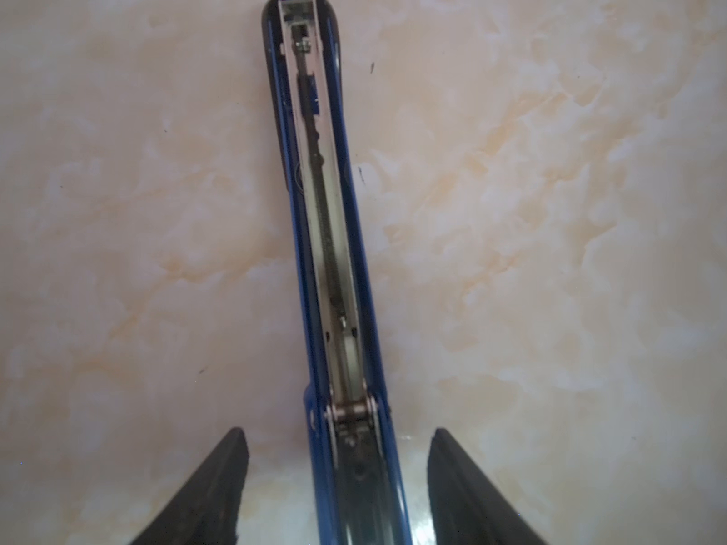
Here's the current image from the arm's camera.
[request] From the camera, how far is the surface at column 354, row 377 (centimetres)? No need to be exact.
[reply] 10 cm, roughly.
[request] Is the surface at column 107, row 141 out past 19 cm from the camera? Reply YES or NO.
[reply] NO
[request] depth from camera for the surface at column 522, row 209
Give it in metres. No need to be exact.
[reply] Somewhere near 0.14 m.
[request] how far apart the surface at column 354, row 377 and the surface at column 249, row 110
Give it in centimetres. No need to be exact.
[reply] About 11 cm apart.
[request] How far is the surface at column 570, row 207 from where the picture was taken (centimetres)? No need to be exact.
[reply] Looks like 14 cm.
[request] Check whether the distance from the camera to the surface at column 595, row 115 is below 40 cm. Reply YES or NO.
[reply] YES
